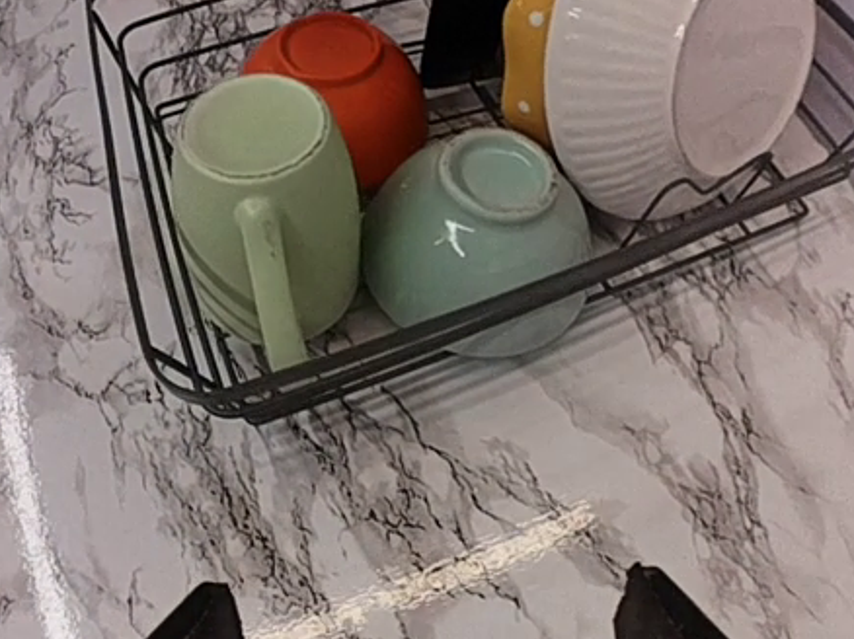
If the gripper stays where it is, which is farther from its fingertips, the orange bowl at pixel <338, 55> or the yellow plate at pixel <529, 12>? the orange bowl
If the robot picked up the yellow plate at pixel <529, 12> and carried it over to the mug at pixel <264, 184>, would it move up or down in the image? down
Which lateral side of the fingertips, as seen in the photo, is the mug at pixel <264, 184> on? left
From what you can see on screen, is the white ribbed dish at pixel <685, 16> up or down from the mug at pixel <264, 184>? up
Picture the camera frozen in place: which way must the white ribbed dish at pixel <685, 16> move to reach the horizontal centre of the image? left
